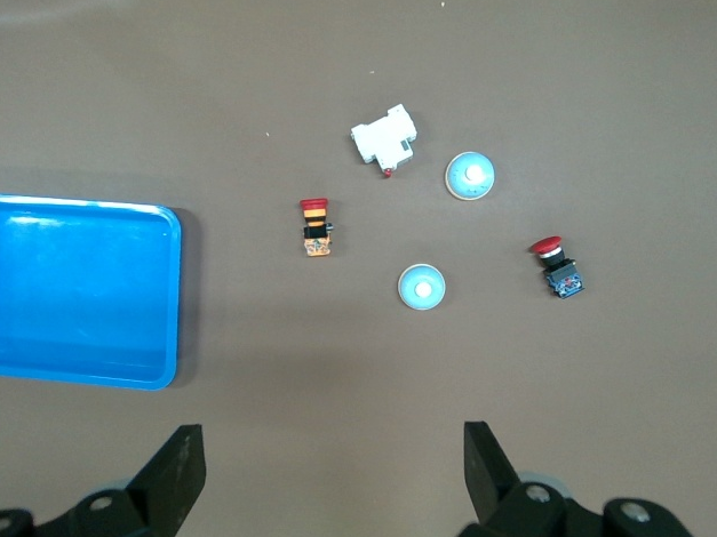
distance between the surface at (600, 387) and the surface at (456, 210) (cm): 31.8
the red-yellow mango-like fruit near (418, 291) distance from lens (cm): Red-yellow mango-like fruit not found.
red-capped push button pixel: (556, 269)
